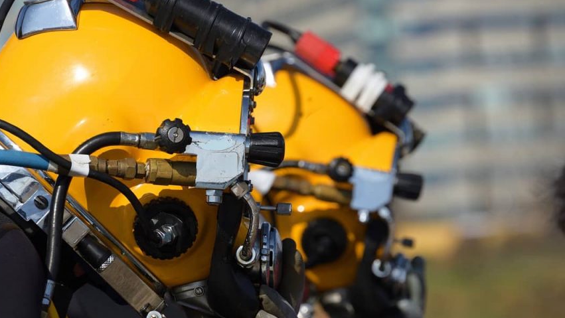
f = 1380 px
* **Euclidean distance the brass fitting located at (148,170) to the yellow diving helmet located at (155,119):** 0.1 metres
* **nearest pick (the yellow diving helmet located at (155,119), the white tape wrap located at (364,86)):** the yellow diving helmet
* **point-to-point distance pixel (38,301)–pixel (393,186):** 0.8 metres
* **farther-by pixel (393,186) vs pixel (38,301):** 0.7 metres
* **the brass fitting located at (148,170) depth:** 1.3 metres
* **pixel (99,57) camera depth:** 1.4 metres
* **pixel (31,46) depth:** 1.4 metres
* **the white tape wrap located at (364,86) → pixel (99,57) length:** 0.6 metres
